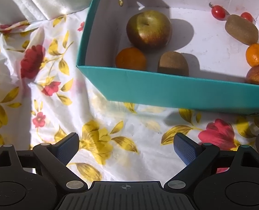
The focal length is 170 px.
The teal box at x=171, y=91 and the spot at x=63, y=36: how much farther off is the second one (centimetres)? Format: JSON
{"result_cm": 14.3}
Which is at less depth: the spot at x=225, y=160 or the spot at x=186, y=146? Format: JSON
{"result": "spot at x=225, y=160"}
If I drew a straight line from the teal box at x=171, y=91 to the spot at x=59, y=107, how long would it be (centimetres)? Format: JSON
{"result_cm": 18.9}
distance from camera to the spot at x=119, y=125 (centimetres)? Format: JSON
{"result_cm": 24.8}
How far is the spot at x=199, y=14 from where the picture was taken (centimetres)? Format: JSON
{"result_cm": 27.9}
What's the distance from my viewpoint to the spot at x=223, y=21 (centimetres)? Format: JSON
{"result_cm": 26.8}
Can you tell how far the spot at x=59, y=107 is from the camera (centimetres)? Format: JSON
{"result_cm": 27.1}
